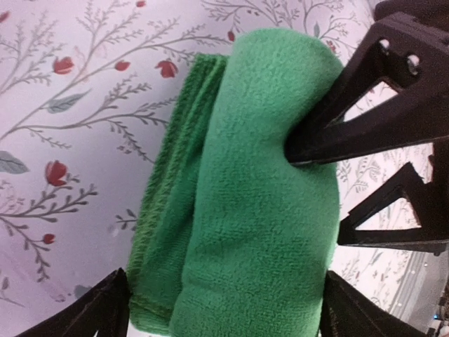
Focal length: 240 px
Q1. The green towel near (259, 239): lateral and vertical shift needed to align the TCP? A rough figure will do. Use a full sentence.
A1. The lateral and vertical move bringing the gripper in line with the green towel near (259, 239) is 1 centimetre right and 3 centimetres up.

